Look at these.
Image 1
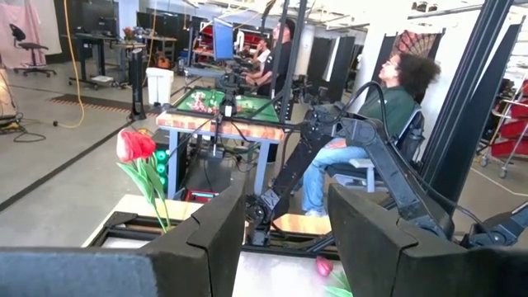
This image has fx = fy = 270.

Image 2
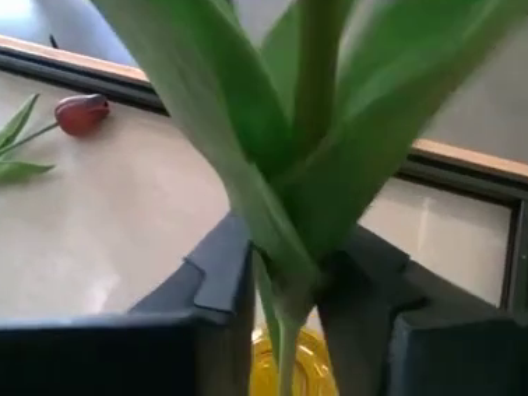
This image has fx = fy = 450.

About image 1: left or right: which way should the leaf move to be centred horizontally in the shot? Right
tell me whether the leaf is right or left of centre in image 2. Right
